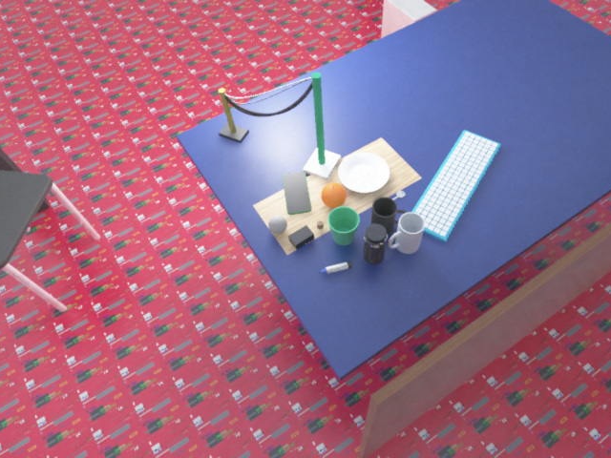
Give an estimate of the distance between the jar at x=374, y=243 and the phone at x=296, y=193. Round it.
0.4 m
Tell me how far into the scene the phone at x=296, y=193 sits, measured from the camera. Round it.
1.4 m
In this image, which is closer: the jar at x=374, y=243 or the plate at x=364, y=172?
The jar
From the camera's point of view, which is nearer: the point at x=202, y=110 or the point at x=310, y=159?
The point at x=310, y=159
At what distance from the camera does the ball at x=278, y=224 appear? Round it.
1.3 m
